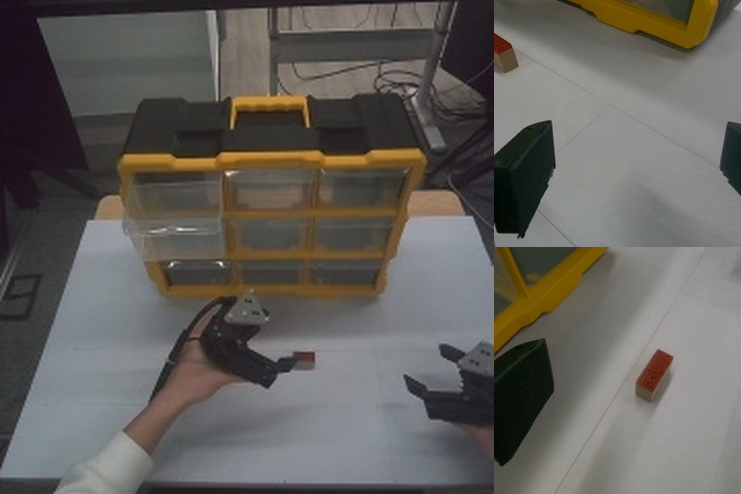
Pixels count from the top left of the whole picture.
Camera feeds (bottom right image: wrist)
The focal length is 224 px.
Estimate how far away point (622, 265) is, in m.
0.27
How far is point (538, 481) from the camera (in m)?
0.15
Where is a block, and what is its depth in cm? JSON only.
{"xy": [654, 375], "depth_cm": 17.0}
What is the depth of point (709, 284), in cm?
26.1
